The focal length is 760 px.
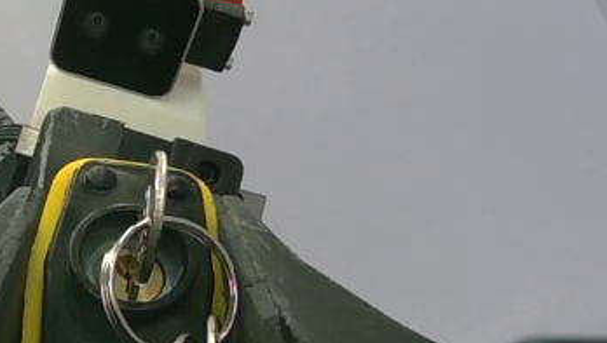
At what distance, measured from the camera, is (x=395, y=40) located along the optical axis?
82.8 centimetres

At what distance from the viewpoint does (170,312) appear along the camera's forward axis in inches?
4.28

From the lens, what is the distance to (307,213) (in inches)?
31.42

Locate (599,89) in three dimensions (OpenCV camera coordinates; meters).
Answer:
(0.325, -0.095, 0.937)

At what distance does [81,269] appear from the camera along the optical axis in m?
0.108

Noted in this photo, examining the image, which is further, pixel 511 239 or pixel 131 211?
pixel 511 239

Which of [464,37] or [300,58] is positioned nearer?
[300,58]

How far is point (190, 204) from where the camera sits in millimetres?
124

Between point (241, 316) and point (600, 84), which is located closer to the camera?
point (241, 316)

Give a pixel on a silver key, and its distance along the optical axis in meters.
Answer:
(154, 227), 0.111 meters

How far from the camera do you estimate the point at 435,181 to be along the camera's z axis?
85.7 cm

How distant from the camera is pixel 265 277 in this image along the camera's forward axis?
0.337 ft

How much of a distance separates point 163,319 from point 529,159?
0.839m

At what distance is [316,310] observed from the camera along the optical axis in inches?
3.64

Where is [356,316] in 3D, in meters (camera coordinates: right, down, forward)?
(0.006, 0.017, 0.093)

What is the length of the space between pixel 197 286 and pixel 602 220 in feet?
2.968

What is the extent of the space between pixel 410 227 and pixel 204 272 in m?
0.746

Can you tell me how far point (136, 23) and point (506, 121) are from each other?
709mm
